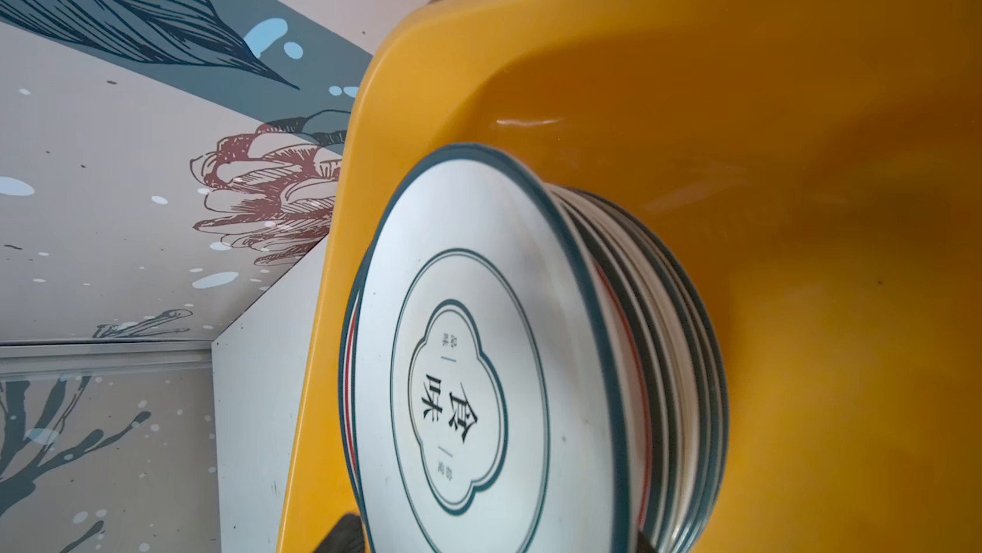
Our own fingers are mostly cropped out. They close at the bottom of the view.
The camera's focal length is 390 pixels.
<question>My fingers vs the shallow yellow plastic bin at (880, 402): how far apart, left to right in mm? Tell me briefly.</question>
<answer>That's 122 millimeters right.</answer>
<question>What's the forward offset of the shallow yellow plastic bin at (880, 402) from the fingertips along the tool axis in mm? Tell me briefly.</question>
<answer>Roughly 31 millimeters ahead of the tips.</answer>
